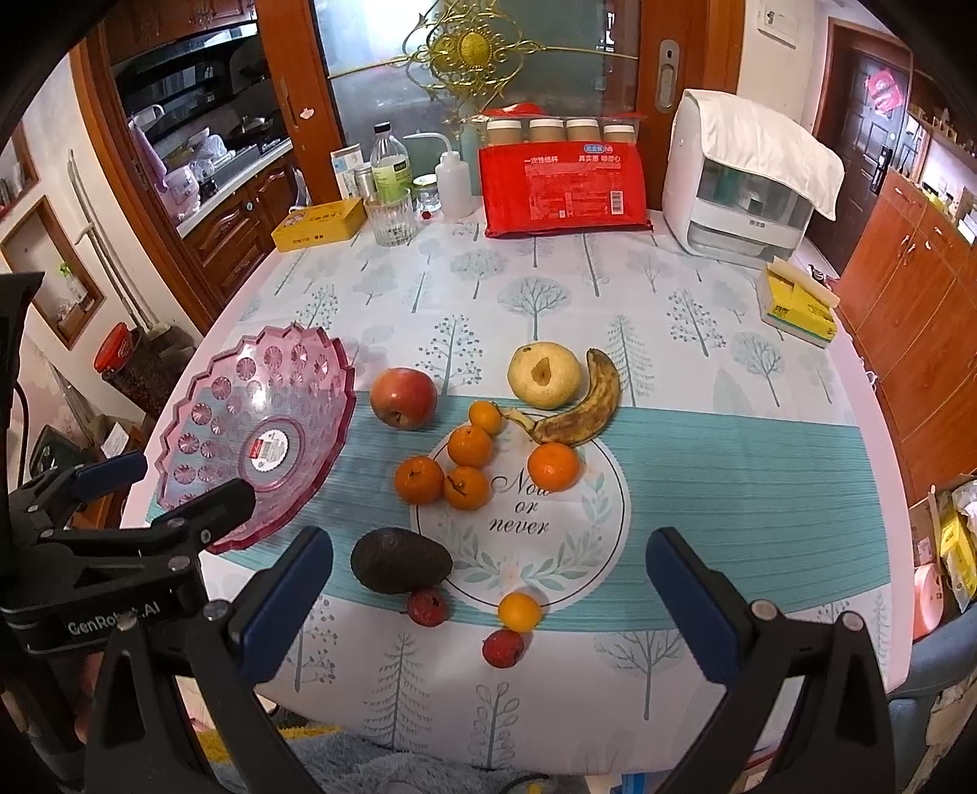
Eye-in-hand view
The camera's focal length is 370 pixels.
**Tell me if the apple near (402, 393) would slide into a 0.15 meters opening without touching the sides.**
yes

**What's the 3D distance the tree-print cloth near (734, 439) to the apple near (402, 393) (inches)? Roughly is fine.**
about 14 inches

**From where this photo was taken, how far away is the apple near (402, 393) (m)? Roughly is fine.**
about 0.34 meters

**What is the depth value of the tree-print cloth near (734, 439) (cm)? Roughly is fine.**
about 35 centimeters

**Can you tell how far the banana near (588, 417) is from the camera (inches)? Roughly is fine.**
about 14 inches

